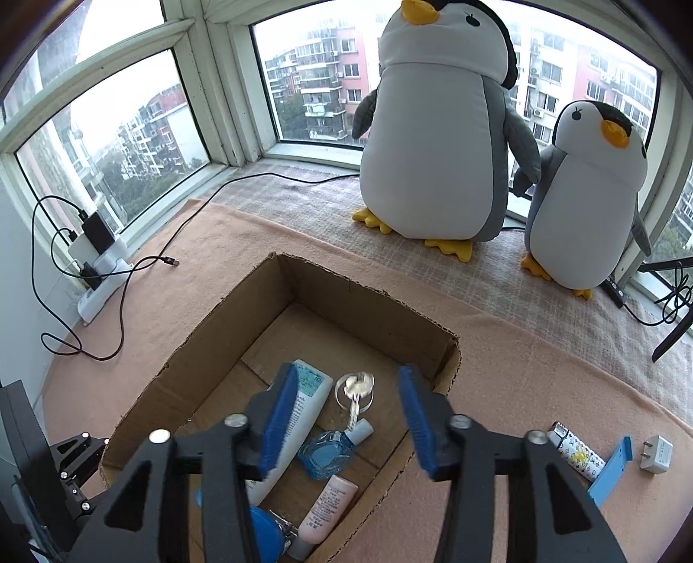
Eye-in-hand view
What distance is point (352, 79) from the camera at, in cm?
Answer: roughly 31.8 cm
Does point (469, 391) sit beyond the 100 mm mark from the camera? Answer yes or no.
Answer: yes
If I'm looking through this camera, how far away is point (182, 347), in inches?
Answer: roughly 6.8 in
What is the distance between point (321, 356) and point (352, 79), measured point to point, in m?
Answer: roughly 0.411 m
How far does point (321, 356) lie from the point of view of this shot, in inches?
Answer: roughly 8.8 in
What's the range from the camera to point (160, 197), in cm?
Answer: roughly 42.1 cm
